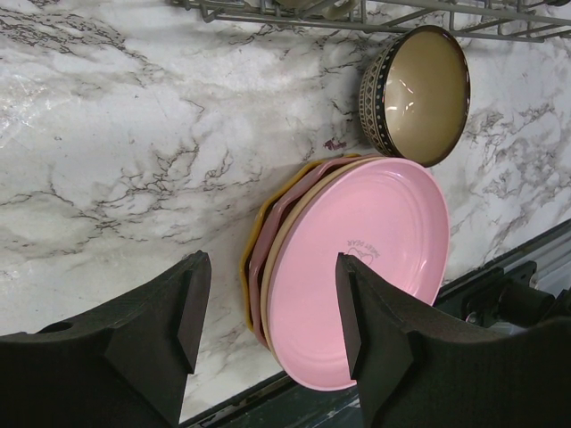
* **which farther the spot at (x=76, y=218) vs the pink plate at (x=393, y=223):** The pink plate at (x=393, y=223)
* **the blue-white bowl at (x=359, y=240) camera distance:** No blue-white bowl in this image
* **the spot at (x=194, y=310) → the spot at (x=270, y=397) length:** 26.2 cm
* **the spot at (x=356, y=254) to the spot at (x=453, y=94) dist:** 17.4 cm
